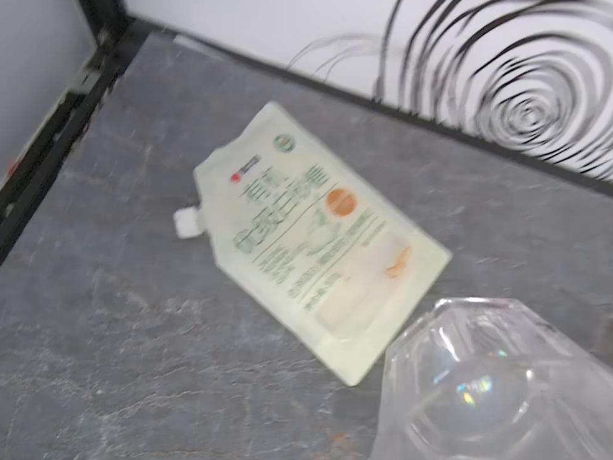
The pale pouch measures 14cm across.
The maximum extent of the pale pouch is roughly 20cm.
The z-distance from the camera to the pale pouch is 33cm.
